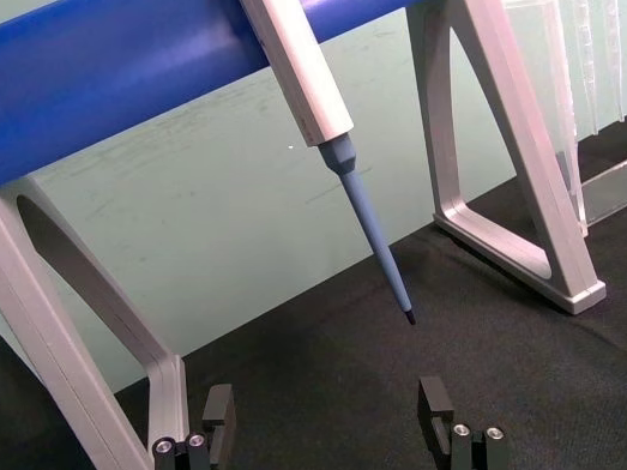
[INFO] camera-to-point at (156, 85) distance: 23.7 cm.
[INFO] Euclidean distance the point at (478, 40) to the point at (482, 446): 21.1 cm.
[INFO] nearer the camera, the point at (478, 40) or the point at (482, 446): The point at (482, 446).
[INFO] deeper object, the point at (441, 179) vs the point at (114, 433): The point at (441, 179).
